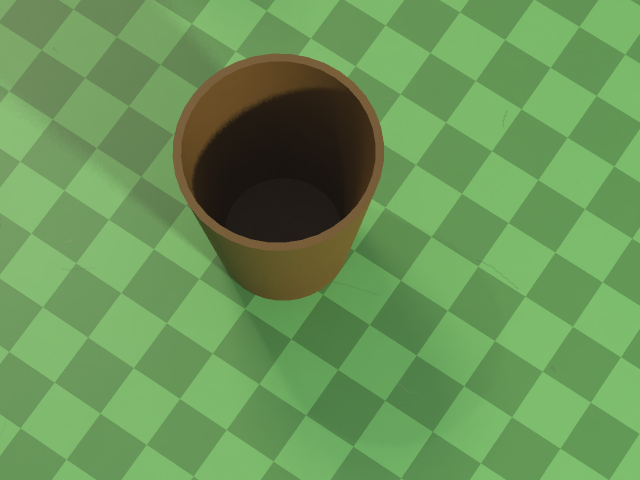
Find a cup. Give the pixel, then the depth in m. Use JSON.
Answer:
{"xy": [279, 170], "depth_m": 0.870}

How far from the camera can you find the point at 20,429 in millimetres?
848

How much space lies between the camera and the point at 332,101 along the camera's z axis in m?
0.81

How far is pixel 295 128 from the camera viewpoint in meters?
0.84

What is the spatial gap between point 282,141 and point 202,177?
0.04 meters

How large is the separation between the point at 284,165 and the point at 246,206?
2.3cm

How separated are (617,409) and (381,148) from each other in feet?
0.48

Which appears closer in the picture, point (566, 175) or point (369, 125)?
point (369, 125)

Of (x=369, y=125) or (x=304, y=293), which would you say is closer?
(x=369, y=125)

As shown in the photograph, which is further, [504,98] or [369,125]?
[504,98]

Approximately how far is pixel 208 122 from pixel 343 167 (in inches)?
2.38

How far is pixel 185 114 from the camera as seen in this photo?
0.79 metres

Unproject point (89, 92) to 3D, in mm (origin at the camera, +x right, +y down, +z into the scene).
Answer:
(-92, -59, 893)

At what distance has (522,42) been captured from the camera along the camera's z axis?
0.90 meters

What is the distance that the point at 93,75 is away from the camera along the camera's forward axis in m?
0.90

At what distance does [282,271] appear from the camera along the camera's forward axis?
0.81m

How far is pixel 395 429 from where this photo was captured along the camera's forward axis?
84.7 cm

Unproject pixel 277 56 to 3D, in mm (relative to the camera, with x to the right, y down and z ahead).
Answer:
(-15, -65, 796)
